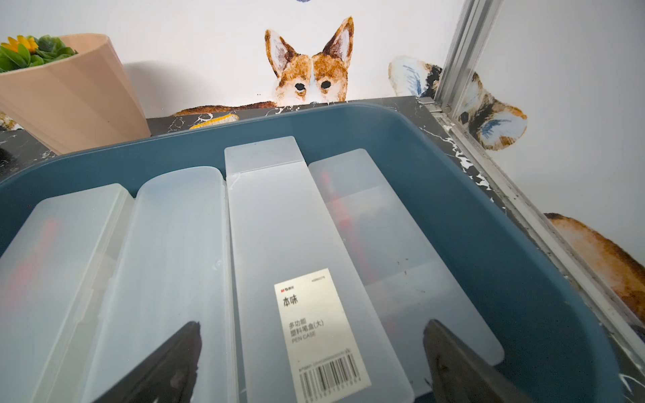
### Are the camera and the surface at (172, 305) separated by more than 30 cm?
no

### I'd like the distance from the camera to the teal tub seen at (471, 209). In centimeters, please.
approximately 14.8 cm

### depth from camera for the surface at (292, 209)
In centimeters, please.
approximately 16.7 cm

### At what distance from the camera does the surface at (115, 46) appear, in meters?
approximately 0.369 m

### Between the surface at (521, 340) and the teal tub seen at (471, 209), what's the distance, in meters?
approximately 0.071 m

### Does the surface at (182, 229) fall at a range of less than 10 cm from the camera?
no

